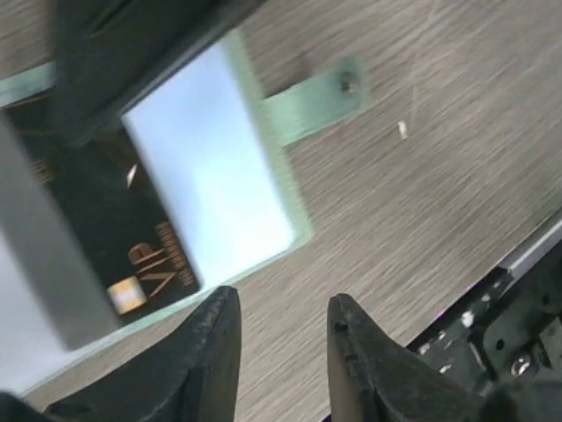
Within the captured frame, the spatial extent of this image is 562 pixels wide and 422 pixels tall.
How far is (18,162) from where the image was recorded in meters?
0.21

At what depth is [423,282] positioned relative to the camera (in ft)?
0.96

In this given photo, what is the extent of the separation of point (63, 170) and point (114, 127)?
2.4cm

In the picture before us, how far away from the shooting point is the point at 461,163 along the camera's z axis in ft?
0.98

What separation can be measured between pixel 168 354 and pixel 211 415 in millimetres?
15

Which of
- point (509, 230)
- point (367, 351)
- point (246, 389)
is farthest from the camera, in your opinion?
point (509, 230)

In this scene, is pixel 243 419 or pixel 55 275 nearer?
pixel 55 275

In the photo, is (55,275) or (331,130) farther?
(331,130)

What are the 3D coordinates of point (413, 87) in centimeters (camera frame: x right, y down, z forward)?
(6.4, -5.9, 28.1)

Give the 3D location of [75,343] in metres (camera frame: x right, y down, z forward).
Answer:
(-0.079, 0.051, 0.220)

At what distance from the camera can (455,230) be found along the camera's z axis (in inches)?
11.82

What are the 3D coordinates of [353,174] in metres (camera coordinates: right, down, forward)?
(0.034, -0.017, 0.270)

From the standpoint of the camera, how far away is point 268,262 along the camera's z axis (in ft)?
0.82

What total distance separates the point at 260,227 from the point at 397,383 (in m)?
0.16

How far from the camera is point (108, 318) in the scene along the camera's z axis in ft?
0.73

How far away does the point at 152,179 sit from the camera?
0.731ft

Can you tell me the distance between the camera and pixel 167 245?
0.23 meters

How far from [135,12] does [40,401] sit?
0.15m

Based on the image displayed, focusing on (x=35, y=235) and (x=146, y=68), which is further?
(x=35, y=235)

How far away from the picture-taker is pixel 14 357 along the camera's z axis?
0.21 metres

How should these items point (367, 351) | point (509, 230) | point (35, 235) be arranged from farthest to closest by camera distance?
point (509, 230)
point (35, 235)
point (367, 351)

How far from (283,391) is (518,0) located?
0.23 m

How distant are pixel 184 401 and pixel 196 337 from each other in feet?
0.10
